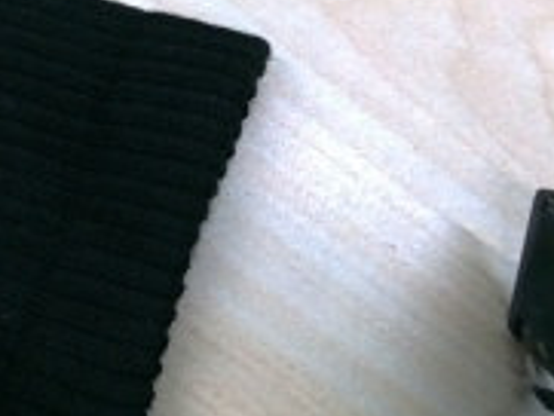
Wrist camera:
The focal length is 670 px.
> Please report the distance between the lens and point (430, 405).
10 cm
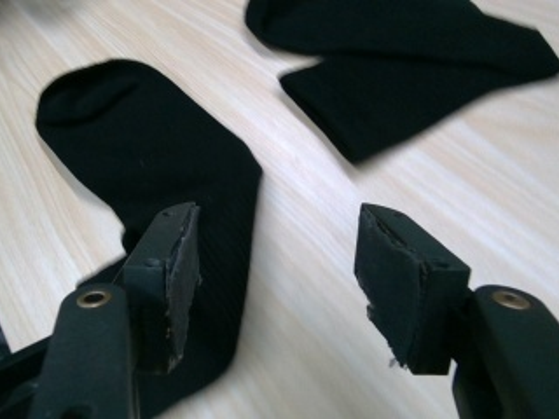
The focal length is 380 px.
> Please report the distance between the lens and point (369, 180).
19 cm
